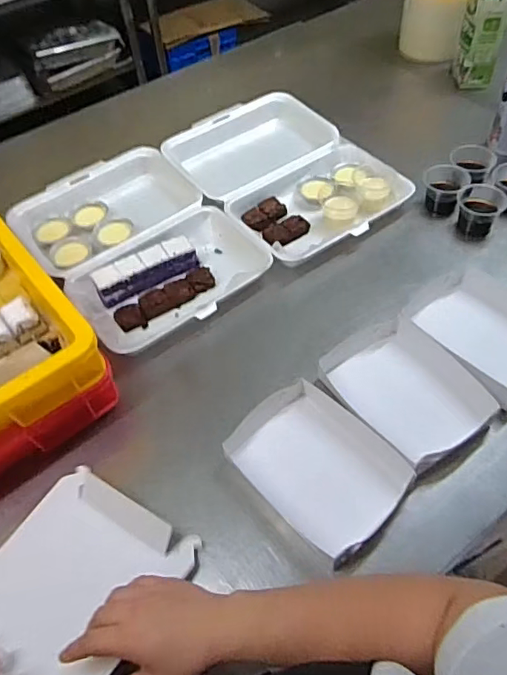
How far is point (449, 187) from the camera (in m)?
0.83
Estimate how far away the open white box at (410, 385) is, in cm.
64.2
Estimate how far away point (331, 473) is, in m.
0.58
